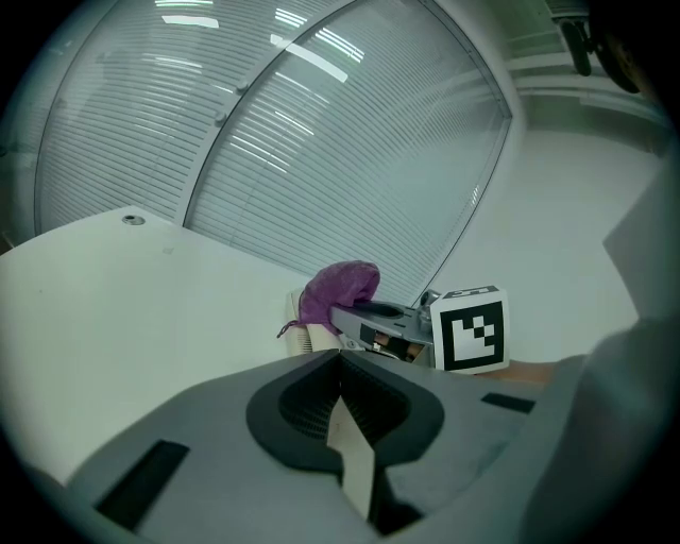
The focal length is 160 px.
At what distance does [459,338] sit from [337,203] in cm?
50.9

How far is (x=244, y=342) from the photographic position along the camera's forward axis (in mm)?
219

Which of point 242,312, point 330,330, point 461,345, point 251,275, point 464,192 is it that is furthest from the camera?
point 464,192

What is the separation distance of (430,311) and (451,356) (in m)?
0.04

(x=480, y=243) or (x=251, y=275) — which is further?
(x=480, y=243)

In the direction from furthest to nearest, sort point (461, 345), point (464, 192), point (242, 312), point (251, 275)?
1. point (464, 192)
2. point (251, 275)
3. point (242, 312)
4. point (461, 345)

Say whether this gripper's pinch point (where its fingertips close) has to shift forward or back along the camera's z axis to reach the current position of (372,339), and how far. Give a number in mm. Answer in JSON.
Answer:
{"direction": "forward", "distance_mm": 47}

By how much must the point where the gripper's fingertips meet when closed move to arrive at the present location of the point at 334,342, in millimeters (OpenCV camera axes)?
(-18, 45, 100)

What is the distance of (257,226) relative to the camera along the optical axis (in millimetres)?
464

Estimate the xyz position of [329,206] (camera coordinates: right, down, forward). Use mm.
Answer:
(-38, -215, 510)

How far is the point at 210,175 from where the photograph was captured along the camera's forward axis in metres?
0.35

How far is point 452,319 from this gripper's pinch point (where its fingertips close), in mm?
77

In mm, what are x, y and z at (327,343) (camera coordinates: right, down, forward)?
(-18, 97, 203)

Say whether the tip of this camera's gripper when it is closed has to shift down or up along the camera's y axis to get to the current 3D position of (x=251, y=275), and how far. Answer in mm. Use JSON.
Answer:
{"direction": "up", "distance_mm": 42}

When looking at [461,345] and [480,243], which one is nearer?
[461,345]

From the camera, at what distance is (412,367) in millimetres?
77

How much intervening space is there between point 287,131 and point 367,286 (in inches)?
19.38

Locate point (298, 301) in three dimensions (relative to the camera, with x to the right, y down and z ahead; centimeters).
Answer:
(-6.9, 4.8, 24.7)

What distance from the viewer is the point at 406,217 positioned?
619 millimetres

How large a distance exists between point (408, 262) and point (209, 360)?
0.77 m

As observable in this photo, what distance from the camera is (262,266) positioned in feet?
1.50

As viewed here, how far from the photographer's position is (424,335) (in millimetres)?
127

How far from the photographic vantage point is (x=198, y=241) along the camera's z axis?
35.1cm

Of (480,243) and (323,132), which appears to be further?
(480,243)

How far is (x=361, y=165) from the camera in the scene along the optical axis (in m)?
0.48

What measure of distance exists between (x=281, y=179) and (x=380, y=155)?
346mm

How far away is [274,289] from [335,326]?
0.25 m
